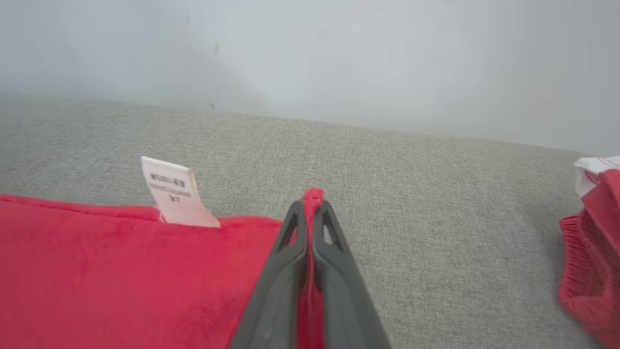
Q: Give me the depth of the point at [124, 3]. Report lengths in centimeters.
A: Approx. 39.4 centimeters
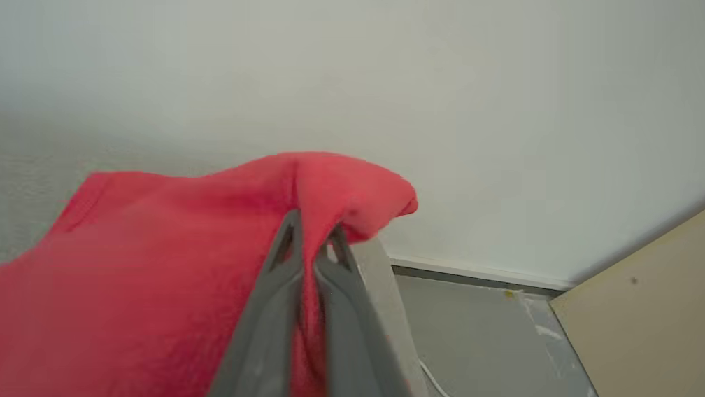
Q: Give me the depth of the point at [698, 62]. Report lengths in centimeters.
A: Approx. 46.8 centimeters
